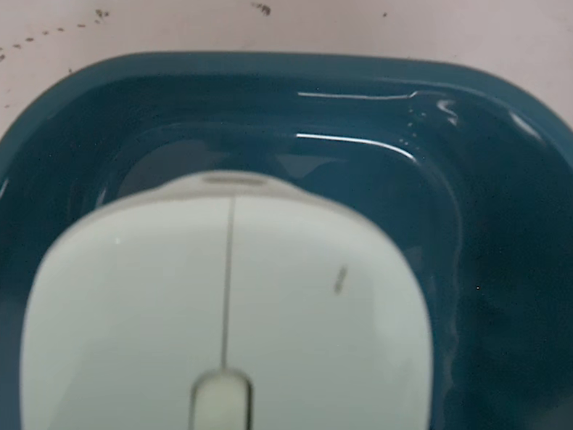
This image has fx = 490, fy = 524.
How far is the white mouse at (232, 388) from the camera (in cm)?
6.5
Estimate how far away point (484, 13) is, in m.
0.182
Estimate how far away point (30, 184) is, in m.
0.144
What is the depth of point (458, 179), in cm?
17.0
